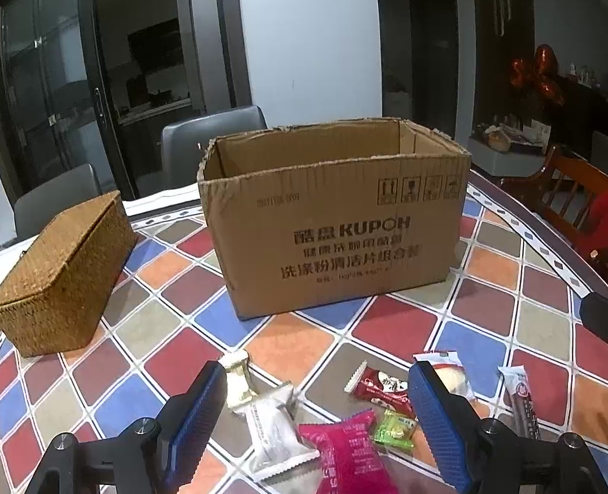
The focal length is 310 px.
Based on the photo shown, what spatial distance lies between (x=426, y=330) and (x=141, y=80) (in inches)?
155.28

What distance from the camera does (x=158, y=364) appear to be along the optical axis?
26.3cm

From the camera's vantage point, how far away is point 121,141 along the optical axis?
137.2 cm

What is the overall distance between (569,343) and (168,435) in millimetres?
355

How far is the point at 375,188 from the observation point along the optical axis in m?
0.237

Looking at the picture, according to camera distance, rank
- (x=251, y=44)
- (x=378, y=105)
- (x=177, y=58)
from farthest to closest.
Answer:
(x=177, y=58) > (x=378, y=105) > (x=251, y=44)

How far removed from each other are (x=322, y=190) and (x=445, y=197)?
0.370 feet

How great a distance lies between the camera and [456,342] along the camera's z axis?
0.251m

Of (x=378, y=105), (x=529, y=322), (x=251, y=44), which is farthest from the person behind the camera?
(x=378, y=105)

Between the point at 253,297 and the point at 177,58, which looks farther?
the point at 177,58

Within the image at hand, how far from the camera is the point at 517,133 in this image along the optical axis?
75.04 inches

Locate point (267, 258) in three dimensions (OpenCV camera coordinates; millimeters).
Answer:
(-31, 9, 260)

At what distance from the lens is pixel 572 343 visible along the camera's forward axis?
21.8cm

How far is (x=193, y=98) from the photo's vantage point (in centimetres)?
142.1

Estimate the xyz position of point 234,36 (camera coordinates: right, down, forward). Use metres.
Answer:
(-0.304, -0.913, 1.070)

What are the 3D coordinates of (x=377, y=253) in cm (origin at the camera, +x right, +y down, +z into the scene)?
(6.8, 0.5, 27.7)

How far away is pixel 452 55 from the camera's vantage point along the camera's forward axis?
7.112 ft

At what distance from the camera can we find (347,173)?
0.226 m

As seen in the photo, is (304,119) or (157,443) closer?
(157,443)

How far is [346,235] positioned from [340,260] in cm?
2.7

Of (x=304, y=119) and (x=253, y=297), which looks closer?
(x=253, y=297)

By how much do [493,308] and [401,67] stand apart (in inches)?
144.26

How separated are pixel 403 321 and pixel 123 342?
0.994 feet
